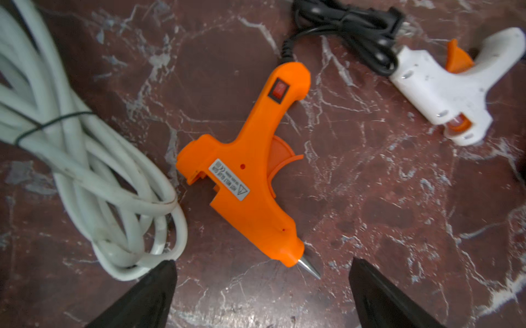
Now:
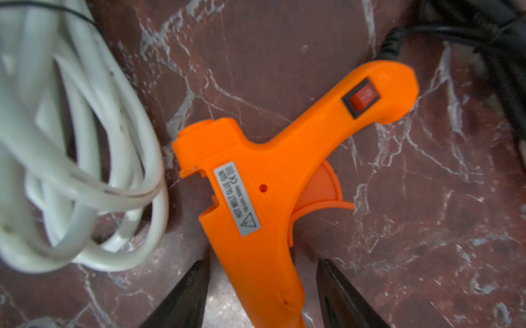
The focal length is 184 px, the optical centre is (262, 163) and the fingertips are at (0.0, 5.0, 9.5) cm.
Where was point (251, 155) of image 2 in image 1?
[228, 150]
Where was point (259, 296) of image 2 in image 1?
[265, 234]
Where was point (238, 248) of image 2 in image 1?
[241, 209]
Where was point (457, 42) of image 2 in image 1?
[326, 33]
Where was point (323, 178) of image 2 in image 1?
[278, 147]
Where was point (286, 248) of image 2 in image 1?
[271, 198]
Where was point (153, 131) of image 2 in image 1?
[156, 166]
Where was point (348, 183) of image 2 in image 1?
[297, 145]
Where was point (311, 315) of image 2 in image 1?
[309, 241]
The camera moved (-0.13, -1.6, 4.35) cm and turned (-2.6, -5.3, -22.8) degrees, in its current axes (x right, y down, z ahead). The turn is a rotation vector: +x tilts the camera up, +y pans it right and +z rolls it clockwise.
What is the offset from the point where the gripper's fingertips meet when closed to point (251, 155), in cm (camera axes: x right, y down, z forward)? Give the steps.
Match in image 1: (228, 150)
Lens distortion: small
Corrected for the turn = (228, 150) rotated by (2.6, 5.3, 22.8) degrees = (254, 133)
Shift in y = 133 − 155 = -22 px
Pixels from centre = 133 − 163 = -30 px
Depth = (focal length × move down − pixels from centre × move ahead) / shift = (184 × (-1.6) − (-30) × 4.35) / (-22) = (-294.4 − (-130.5)) / (-22) = -163.9 / (-22) = 7.5 cm
Right of the camera = (x − centre x) × depth / focal length = (251 − 262) × 7.5 / 184 = -0.4 cm
Down from the camera = (y − centre y) × depth / focal length = (155 − 163) × 7.5 / 184 = -0.3 cm
From the fingertips = (right, down, depth) − fingertips = (-0.4, -0.3, 7.5) − (0.0, 5.0, 9.5) = (-0.4, -5.3, -2.0) cm
Is that point where the fingertips would close? no
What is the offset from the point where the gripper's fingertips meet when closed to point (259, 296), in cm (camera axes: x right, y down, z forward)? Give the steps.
Match in image 1: (265, 234)
Lens distortion: small
Corrected for the turn = (265, 234) rotated by (2.6, 5.3, 22.8) degrees = (256, 224)
Shift in y = 224 − 296 = -72 px
Pixels from centre = 224 − 163 = 61 px
Depth = (focal length × move down − pixels from centre × move ahead) / shift = (184 × (-1.6) − 61 × 4.35) / (-72) = (-294.4 − 265.35) / (-72) = -559.75 / (-72) = 7.8 cm
Right of the camera ≈ -0.1 cm
Down from the camera ≈ 5.3 cm
From the fingertips = (right, down, depth) − fingertips = (-0.1, 5.3, 7.8) − (0.0, 5.0, 9.5) = (-0.1, 0.3, -1.7) cm
Is that point where the fingertips would close? yes
